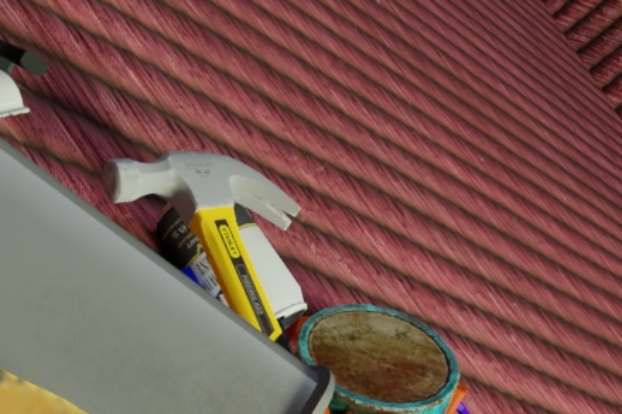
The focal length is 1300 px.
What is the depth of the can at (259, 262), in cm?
92.3
